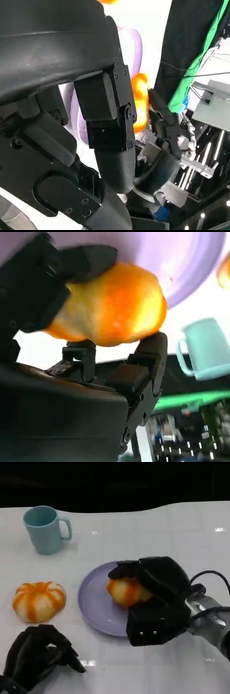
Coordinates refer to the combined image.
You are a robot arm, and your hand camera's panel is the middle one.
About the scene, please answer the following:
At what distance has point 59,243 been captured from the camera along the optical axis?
0.164 m

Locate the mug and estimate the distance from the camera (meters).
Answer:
(206, 350), 0.327 meters

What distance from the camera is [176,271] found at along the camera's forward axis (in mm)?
204

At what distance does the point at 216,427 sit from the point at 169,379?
3.514m

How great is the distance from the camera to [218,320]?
358 millimetres

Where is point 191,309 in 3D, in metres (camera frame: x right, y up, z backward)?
(0.123, 0.061, -0.305)

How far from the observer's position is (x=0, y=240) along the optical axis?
14.3 cm

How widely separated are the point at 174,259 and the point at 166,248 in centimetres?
1.7

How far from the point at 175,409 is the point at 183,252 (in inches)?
48.27

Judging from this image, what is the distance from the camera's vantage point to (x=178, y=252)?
0.601 feet

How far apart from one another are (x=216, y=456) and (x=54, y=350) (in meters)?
4.496

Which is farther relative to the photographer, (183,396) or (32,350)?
(183,396)

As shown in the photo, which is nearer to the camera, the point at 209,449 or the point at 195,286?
the point at 195,286

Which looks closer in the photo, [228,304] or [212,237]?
[212,237]

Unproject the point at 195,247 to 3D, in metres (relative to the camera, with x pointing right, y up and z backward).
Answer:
(0.075, 0.093, -0.175)

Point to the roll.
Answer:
[109,308]

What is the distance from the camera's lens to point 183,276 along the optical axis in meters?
0.208

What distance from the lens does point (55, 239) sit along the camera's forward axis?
0.160 metres

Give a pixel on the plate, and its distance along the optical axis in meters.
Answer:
(181,253), 0.184 meters

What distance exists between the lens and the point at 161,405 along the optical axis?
91.7cm
